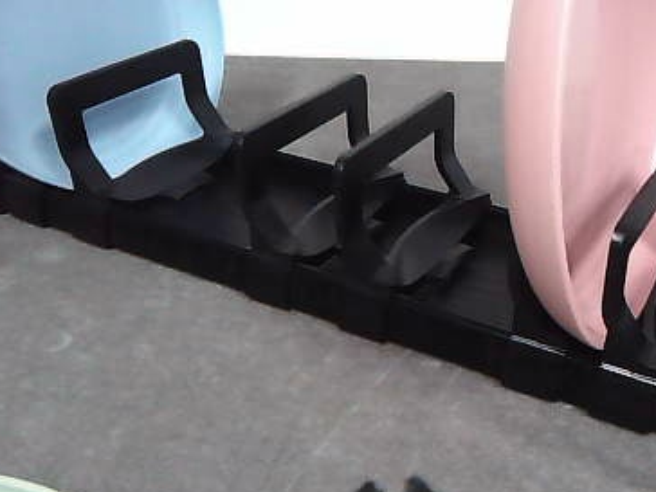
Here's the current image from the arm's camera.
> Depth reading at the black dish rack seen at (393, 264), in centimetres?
The camera is 36 cm from the black dish rack seen at (393, 264).
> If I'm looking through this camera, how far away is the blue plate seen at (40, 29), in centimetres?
Roughly 46 cm.
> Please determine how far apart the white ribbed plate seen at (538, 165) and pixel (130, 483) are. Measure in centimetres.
This photo doesn't show any white ribbed plate.
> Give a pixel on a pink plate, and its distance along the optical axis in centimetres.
(601, 82), 35 cm
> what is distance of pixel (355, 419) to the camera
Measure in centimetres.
Its depth is about 31 cm.
